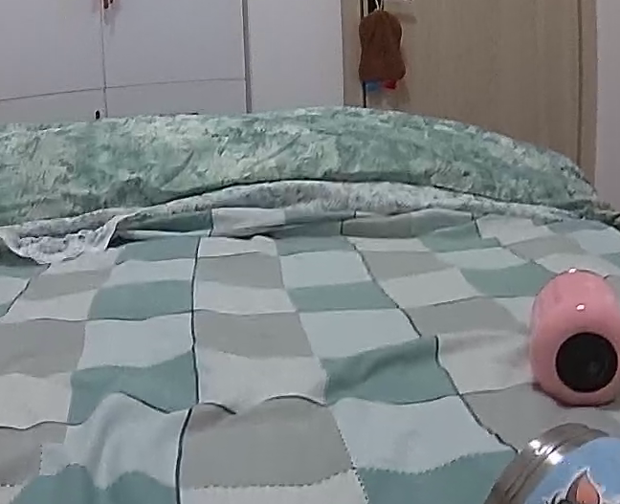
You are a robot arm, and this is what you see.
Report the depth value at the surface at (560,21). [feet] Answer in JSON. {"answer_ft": 7.9}
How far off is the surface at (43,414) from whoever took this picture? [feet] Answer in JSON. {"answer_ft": 1.6}
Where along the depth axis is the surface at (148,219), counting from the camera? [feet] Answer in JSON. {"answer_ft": 3.3}
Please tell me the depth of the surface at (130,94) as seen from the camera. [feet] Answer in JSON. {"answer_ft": 7.2}
